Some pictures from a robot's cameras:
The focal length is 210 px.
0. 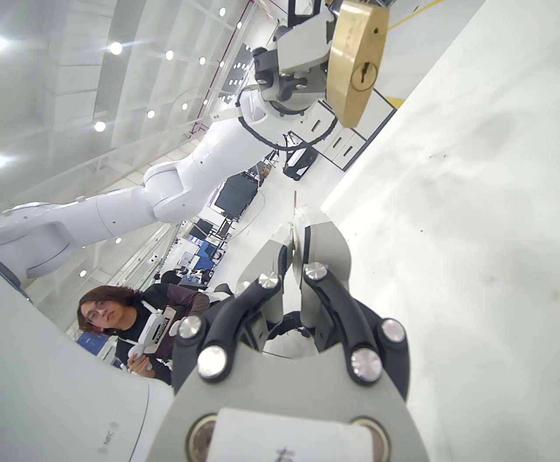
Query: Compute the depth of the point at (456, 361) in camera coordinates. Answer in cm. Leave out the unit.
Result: 14.5
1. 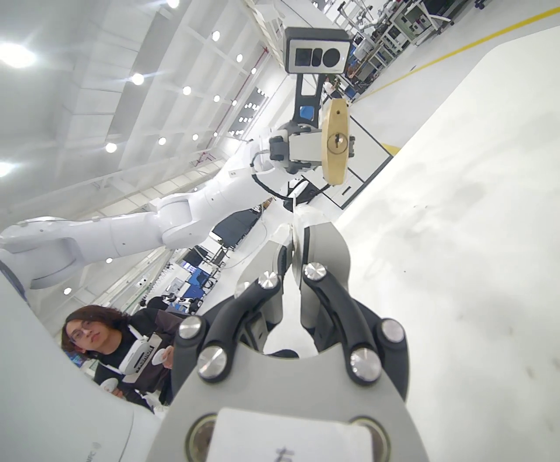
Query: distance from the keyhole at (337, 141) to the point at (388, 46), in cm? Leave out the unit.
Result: 650.1
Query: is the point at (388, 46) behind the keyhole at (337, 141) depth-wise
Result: Yes
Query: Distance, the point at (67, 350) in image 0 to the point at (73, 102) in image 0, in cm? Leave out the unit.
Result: 429.3
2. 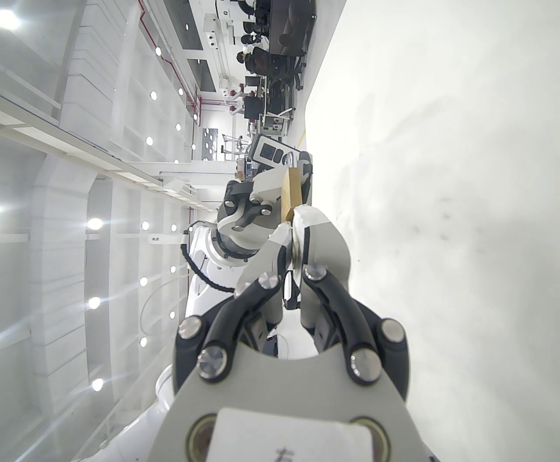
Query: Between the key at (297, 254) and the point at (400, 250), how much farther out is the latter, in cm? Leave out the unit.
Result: 10.5
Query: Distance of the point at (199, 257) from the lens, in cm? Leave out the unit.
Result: 28.5
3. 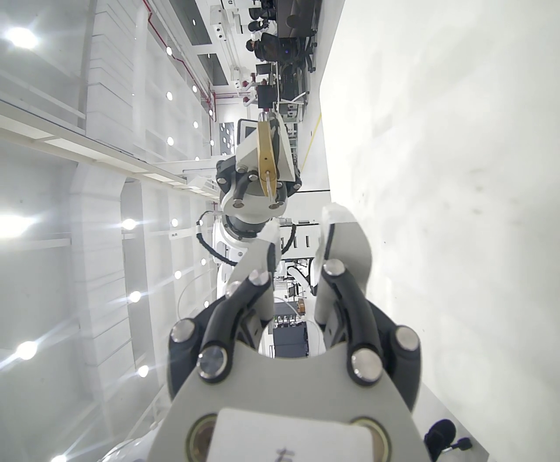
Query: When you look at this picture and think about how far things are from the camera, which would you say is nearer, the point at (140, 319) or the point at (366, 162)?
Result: point at (366, 162)
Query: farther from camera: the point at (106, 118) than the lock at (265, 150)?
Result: Yes
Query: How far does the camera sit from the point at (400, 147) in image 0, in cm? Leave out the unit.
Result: 35.8
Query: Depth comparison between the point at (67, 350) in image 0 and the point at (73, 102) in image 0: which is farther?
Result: point at (73, 102) in image 0
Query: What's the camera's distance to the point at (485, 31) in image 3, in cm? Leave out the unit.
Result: 11.7
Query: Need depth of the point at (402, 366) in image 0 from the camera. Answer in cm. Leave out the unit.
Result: 6.1
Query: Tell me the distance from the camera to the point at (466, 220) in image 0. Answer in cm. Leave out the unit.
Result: 19.3
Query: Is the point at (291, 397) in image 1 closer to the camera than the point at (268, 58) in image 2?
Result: Yes
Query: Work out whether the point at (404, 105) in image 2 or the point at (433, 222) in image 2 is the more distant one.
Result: point at (404, 105) in image 2
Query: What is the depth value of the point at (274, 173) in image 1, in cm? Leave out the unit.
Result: 33.0
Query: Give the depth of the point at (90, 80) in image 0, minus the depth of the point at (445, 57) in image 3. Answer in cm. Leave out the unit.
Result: 273.2
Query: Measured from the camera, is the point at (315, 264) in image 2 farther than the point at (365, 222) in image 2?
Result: No
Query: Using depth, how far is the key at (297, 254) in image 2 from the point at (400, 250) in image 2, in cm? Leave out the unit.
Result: 15.6
